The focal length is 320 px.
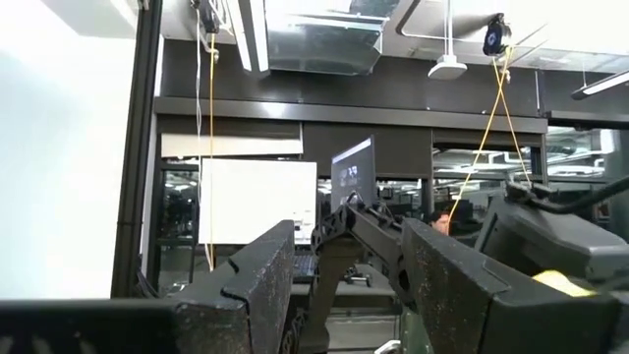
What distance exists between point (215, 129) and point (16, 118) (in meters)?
1.713

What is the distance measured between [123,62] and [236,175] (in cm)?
145.7

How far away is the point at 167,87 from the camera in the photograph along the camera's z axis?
364.5 centimetres

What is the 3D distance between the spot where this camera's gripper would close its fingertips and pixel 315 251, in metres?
0.444

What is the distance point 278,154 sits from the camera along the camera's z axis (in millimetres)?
3608

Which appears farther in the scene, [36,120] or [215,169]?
[215,169]

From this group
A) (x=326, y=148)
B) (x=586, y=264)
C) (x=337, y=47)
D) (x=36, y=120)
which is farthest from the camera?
(x=326, y=148)

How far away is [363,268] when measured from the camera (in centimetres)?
124.7

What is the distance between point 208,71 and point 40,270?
8.104 feet

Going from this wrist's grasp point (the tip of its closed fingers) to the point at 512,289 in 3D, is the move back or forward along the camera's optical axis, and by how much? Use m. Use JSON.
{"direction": "back", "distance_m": 0.047}

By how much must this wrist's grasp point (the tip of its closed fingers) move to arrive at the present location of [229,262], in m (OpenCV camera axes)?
(-0.032, 0.001, -0.036)

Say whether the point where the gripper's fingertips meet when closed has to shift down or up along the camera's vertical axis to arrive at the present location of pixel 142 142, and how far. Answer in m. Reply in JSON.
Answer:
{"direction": "up", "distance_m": 0.091}

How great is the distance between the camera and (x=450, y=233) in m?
2.402

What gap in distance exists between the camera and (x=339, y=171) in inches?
56.36

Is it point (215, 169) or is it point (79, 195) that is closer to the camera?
point (79, 195)

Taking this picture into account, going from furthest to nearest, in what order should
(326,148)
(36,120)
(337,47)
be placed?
1. (326,148)
2. (337,47)
3. (36,120)

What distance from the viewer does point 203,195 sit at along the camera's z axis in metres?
3.440

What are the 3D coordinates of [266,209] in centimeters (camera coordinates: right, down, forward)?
(-58.4, 34.7, 340.2)

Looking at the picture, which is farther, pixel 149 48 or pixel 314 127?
pixel 314 127

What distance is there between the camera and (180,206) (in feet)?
11.906

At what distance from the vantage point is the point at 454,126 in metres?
3.711

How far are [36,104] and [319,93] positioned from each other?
2529mm

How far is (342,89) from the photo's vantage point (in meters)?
3.739

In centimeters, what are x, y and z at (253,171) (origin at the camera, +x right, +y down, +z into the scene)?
(-74.5, -6.1, 347.2)

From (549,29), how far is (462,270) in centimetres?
410.2

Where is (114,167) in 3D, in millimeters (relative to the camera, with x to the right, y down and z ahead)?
(-1771, -81, 2711)

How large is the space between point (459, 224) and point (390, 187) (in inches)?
47.34
